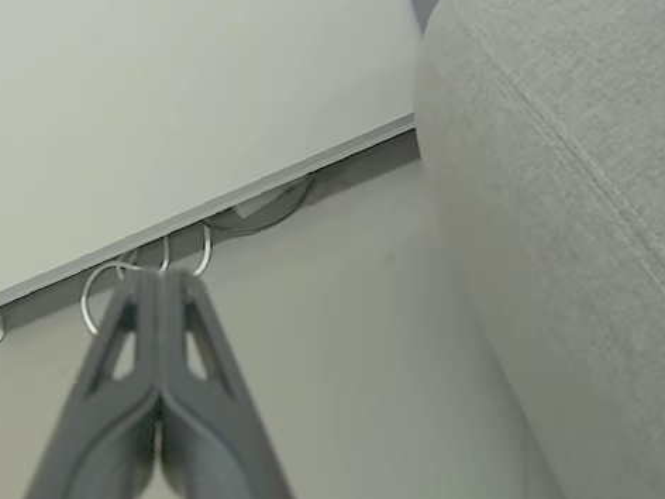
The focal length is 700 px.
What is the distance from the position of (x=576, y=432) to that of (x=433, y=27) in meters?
0.27

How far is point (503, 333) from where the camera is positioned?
16.58 inches

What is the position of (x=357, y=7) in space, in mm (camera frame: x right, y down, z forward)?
(22, -247, 731)

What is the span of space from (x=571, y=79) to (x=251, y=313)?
1.675 feet

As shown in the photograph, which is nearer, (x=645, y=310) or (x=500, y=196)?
(x=645, y=310)

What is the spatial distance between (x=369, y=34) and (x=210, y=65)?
17.0cm

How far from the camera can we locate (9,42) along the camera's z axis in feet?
2.13

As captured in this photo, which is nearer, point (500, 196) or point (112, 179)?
point (500, 196)

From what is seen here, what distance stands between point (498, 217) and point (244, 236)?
1.824 feet

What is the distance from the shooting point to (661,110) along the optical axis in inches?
11.62

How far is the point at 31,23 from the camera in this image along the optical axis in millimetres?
646

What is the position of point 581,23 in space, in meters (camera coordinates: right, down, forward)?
(0.113, -0.106, 0.356)

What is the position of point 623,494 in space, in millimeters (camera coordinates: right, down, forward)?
(106, 91, 285)

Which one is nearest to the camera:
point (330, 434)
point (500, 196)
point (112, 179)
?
point (500, 196)

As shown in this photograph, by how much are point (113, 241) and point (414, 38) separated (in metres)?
0.42

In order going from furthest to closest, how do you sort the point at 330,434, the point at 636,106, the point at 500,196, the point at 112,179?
1. the point at 112,179
2. the point at 330,434
3. the point at 500,196
4. the point at 636,106

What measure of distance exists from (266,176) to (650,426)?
617mm

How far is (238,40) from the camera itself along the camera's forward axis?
28.19 inches

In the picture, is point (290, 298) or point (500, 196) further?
point (290, 298)

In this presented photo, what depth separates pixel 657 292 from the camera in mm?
261

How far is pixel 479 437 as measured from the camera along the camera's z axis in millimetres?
606

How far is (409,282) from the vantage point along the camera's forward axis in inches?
29.67

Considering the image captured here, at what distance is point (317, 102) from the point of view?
0.79 metres
